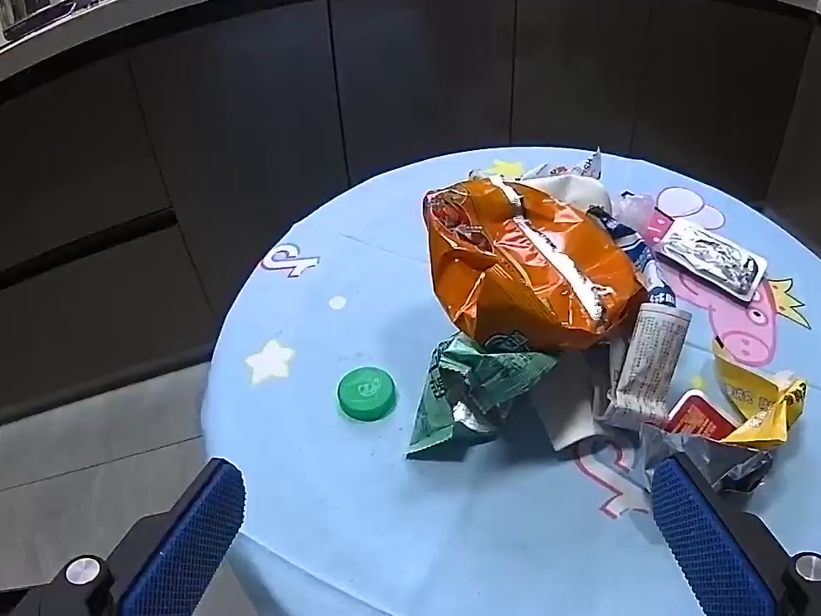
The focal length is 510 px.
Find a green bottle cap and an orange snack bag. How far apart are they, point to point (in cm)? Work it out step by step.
Green bottle cap: pixel (366, 390), depth ~ 31.3 cm
Orange snack bag: pixel (532, 266), depth ~ 29.8 cm
Difference in the image plane ~ 12.6 cm
Depth difference = 31.3 - 29.8 = 1.5 cm
Straight-line distance = sqrt(difference in the image plane**2 + depth difference**2) = sqrt(12.6**2 + 1.5**2) = 12.7 cm
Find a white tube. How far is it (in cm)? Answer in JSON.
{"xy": [648, 366], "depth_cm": 27.6}
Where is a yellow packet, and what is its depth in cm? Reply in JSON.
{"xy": [765, 397], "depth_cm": 26.9}
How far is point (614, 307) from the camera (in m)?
0.275
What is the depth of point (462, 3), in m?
0.761
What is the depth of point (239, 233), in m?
0.902
